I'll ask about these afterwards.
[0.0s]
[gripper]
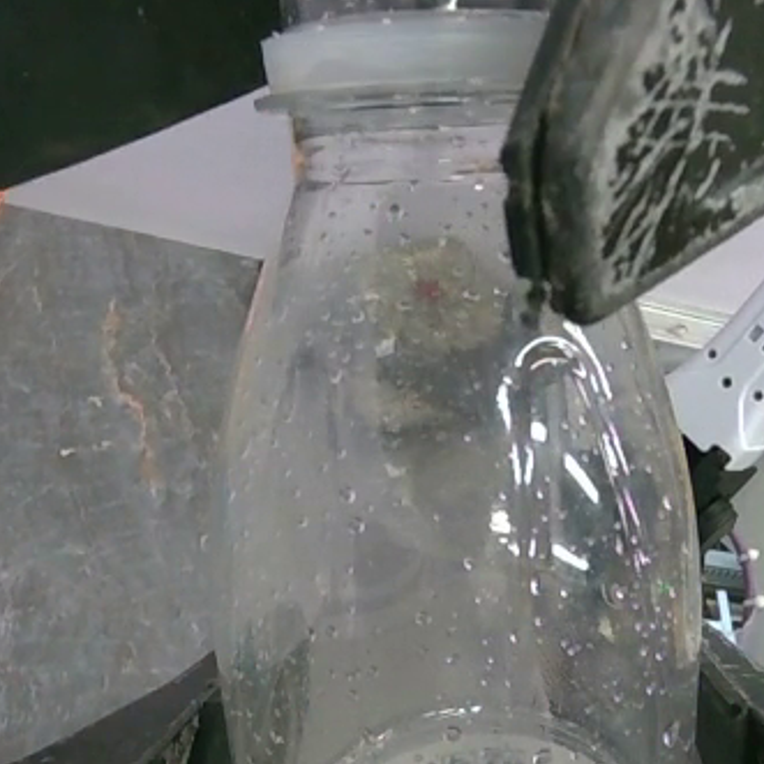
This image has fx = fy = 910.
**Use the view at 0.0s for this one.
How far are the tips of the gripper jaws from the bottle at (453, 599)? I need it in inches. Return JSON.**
{"answer_in": 2.7}

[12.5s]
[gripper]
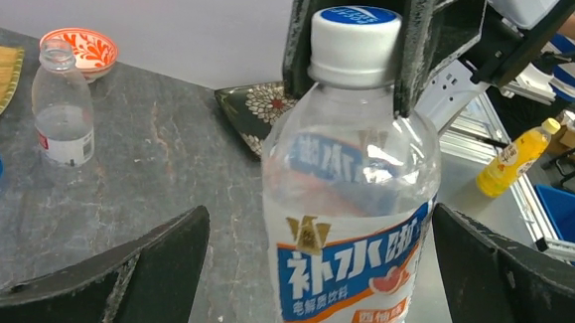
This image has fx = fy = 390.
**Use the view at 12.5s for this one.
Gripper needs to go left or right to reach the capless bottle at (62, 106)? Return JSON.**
{"answer": "left"}

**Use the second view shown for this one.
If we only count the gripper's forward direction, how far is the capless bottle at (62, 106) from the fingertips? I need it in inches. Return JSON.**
{"answer_in": 10.0}

